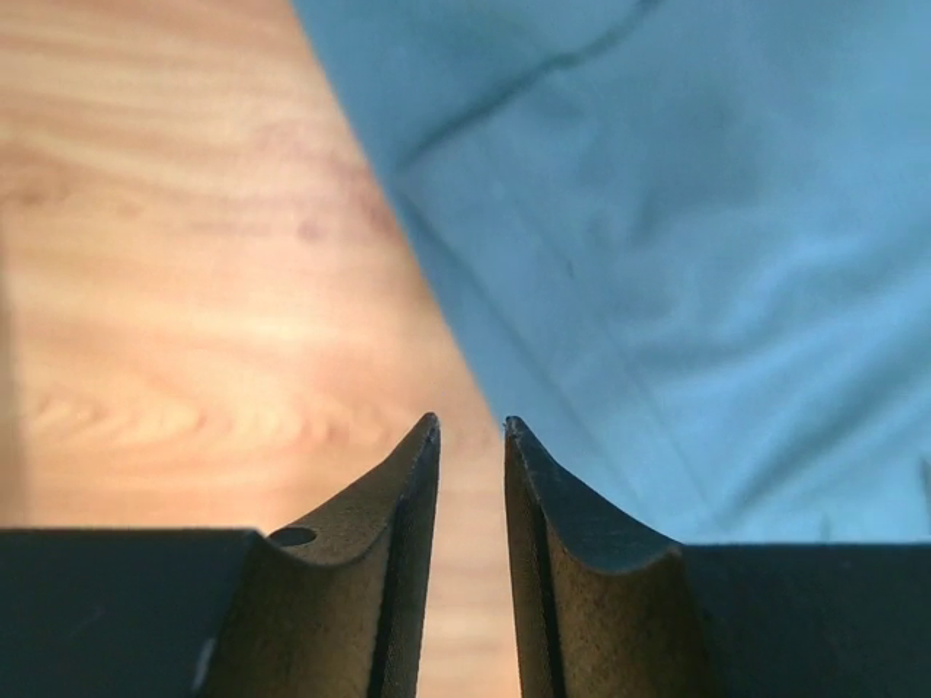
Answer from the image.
* **the fabric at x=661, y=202 distance from viewpoint:** 170mm
* **the fabric offset left or right of the jaws:** 57mm right
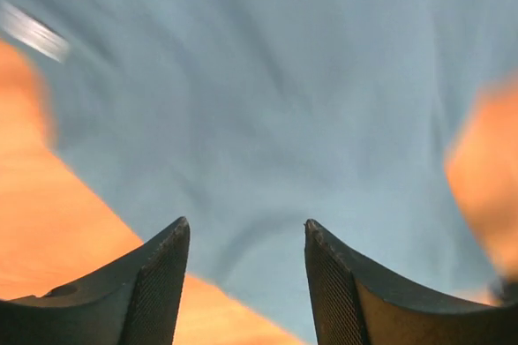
* **the fabric at x=249, y=101 distance from viewpoint:** 265mm
* **the fabric at x=249, y=101 offset left or right of the jaws:** 1mm right
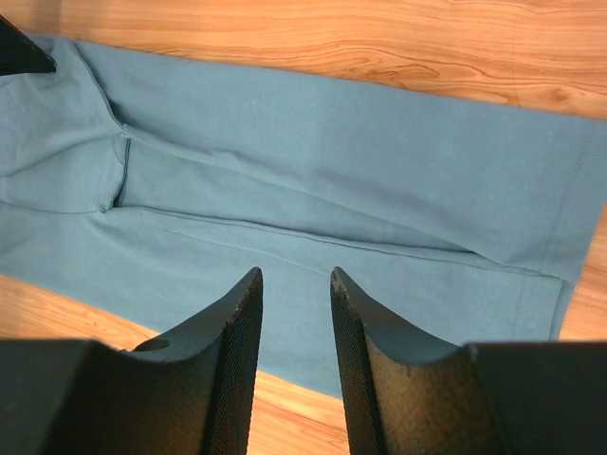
* **the fabric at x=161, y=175 distance from viewpoint:** 361mm
* **the fabric offset left or right of the jaws:** 135mm left
